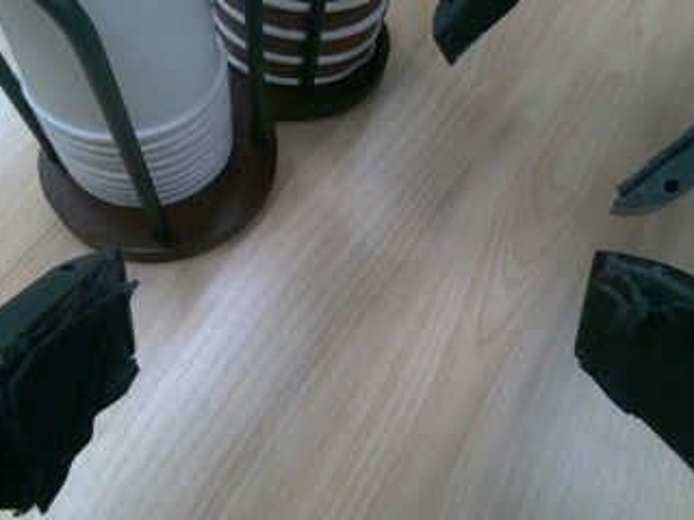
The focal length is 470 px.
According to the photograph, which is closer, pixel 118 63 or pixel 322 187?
pixel 118 63

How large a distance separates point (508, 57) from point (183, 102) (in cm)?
20.9

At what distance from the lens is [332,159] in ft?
0.774

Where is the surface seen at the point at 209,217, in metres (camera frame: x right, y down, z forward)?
(-0.059, -0.018, 0.198)

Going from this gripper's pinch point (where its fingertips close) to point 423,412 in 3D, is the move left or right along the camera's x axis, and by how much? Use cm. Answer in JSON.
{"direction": "right", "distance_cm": 3.0}

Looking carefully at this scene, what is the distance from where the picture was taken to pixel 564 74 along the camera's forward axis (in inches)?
11.32

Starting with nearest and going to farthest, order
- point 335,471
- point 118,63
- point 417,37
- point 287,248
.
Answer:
point 118,63 → point 335,471 → point 287,248 → point 417,37

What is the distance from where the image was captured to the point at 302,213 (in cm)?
22.0

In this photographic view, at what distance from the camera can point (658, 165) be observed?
0.413 ft

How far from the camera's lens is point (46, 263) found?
0.190 meters

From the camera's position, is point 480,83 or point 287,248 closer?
point 287,248

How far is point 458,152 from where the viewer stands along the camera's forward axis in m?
0.250

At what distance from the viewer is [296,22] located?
20.0 cm

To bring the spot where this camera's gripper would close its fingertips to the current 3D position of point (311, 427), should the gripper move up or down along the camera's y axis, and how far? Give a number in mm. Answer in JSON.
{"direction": "down", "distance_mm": 62}

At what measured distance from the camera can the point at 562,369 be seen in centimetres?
20.6

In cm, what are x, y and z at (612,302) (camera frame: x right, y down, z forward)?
(4.5, 0.7, 8.5)

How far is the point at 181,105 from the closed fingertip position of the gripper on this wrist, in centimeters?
9.4

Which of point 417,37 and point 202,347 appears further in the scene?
point 417,37

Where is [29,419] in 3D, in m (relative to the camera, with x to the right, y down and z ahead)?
(-0.043, 0.022, 0.060)

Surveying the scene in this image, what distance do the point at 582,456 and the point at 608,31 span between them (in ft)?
0.861

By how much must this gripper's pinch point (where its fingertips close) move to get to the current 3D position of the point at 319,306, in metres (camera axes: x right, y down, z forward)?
(-0.012, 0.018, 0.089)

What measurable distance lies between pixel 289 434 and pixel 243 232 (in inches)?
3.50

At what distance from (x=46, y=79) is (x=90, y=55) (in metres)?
0.051

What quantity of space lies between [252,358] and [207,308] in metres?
0.029

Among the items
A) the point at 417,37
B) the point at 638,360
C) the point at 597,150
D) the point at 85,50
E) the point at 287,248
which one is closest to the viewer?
the point at 638,360

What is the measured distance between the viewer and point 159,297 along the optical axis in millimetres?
191

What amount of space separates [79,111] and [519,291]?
19.1 cm
